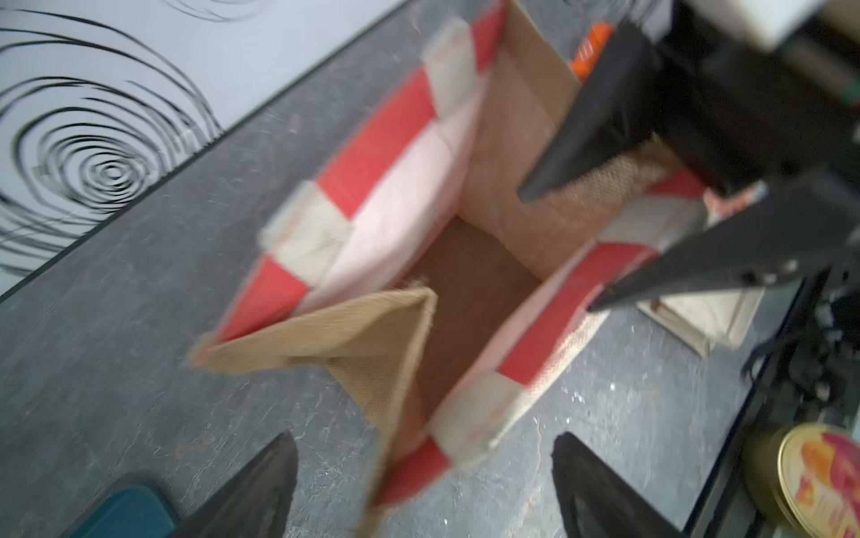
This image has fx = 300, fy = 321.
Is the canvas bag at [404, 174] sitting left or right of the fingertips?
Left.

My hand camera: how far up or down to the canvas bag from my aim?
5.3 cm up.

